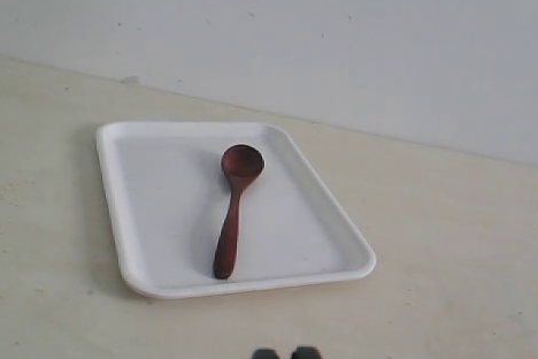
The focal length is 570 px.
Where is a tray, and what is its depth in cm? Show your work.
Position in the image: (167, 189)
Opposite edges: (110, 214), (328, 191)
Span in pixels = sqrt((328 - 110)^2 + (214 - 191)^2) = 219 px
True span: about 19.6 cm
Distance from the camera = focal length * true span / span in pixels = 570 * 19.6 / 219 = 51.0 cm
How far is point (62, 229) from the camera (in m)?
0.43
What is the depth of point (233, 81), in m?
0.65
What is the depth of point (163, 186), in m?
0.50
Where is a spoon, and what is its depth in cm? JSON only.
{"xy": [243, 163], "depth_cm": 51.9}
